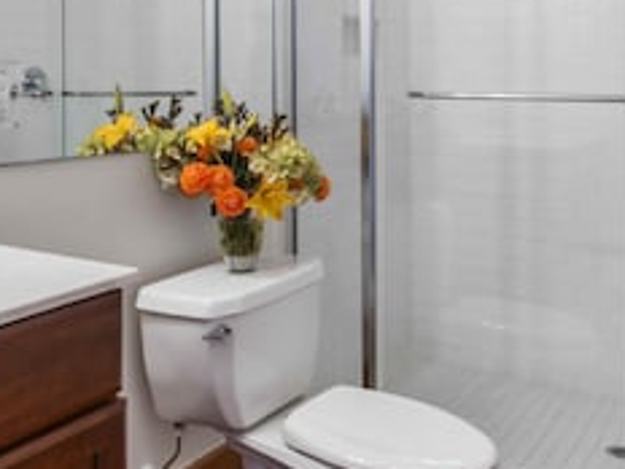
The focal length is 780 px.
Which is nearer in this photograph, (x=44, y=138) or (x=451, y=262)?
(x=44, y=138)

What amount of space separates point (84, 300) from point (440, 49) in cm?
179

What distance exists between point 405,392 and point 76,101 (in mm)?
1416

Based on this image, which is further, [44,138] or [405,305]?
[405,305]

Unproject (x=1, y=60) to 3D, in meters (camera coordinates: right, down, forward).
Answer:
(-0.60, -0.34, 1.46)

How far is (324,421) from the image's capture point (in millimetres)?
1737

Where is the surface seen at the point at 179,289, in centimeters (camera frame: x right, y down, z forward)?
(-29, 11, 172)

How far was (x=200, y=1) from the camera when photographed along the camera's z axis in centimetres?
195

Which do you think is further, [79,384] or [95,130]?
[95,130]

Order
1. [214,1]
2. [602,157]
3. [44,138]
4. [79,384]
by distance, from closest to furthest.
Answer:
1. [79,384]
2. [44,138]
3. [214,1]
4. [602,157]

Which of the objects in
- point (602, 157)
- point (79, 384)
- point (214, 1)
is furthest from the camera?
point (602, 157)

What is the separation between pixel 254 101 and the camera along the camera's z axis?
6.86 feet

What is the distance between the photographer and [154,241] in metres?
1.86

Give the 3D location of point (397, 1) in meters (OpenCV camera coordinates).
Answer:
(0.27, -0.75, 2.39)

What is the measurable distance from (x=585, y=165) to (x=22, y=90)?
1699mm

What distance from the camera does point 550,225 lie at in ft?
8.34

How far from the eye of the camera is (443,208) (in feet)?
8.69

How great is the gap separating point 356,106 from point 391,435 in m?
0.97

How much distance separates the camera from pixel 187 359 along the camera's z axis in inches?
68.1

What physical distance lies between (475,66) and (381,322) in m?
0.90

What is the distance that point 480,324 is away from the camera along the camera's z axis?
2691 mm

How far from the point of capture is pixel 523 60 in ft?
8.27

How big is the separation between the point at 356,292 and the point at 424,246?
386 millimetres
